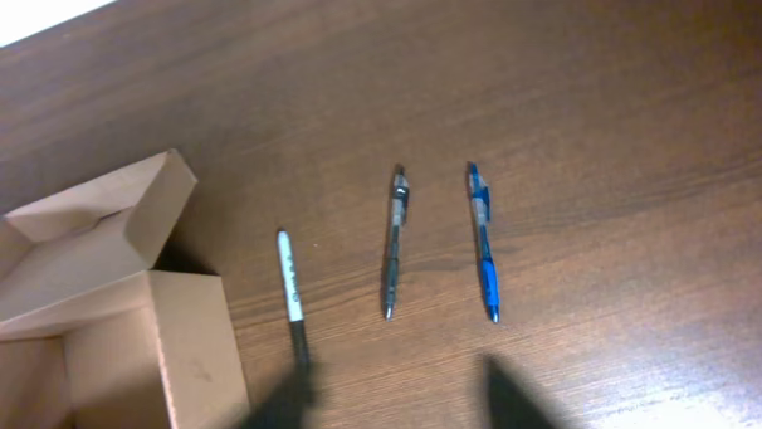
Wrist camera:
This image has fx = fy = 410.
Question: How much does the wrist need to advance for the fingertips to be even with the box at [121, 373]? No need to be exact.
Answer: 0.23 m forward.

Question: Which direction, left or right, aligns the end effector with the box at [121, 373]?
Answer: I'm going with left.

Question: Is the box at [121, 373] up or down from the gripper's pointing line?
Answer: Move down.

